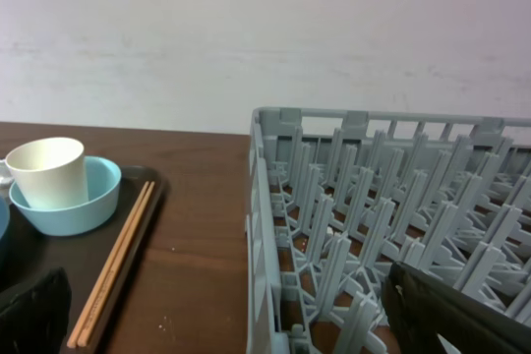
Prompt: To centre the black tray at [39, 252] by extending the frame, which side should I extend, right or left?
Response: Left

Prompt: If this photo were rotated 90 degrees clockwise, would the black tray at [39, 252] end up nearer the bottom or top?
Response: Top

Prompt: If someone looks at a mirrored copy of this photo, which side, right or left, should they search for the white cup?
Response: Right

